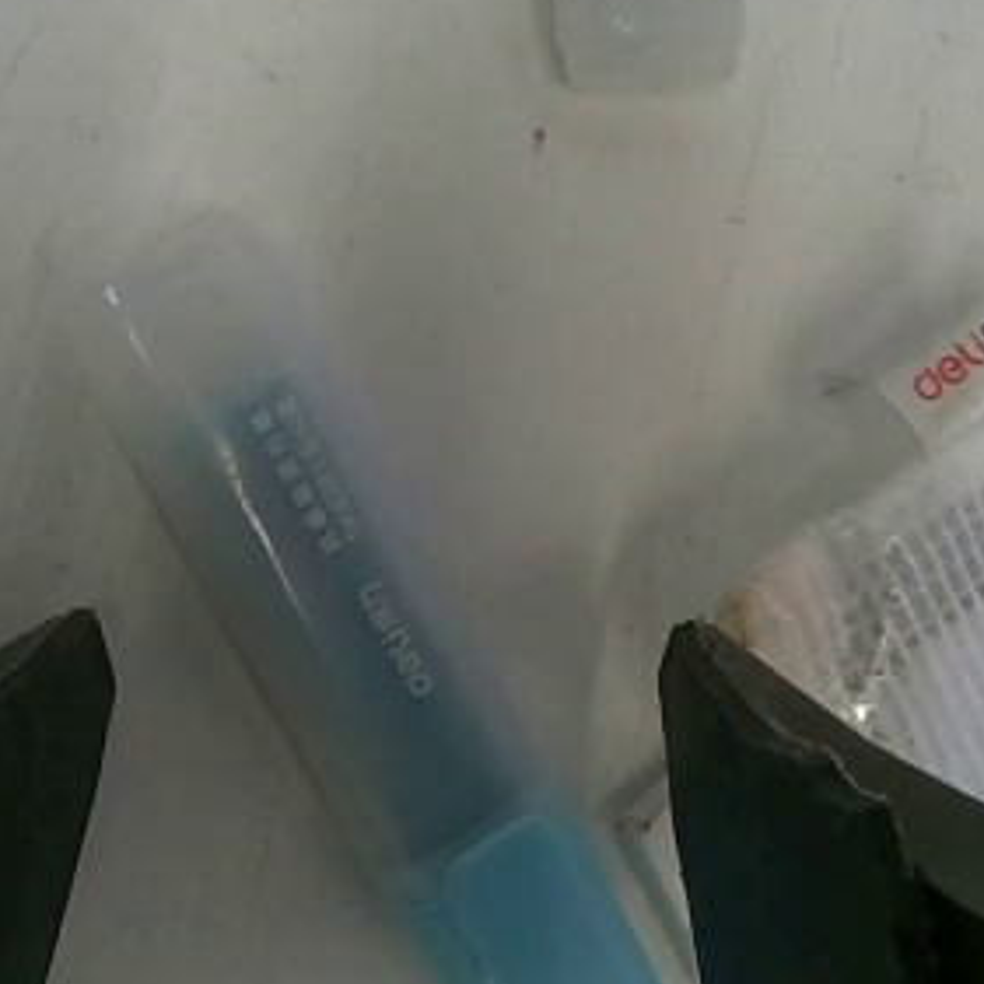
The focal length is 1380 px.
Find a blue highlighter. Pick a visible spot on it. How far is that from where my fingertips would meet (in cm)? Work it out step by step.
Where the fingertips would meet: pixel (380, 653), depth ≈ 14.9 cm
Blue highlighter: pixel (463, 831), depth ≈ 15.2 cm
Forward = object depth - fingertip depth = 15.2 - 14.9 = 0.3 cm
Right of the fingertips ≈ 0.9 cm
Down from the fingertips ≈ 2.0 cm
Total distance = sqrt(forward^2 + right^2 + down^2) = sqrt(0.3^2 + 0.9^2 + 2.0^2) = 2.2 cm
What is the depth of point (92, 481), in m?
0.149
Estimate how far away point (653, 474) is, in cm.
17.1
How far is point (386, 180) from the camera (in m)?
0.158
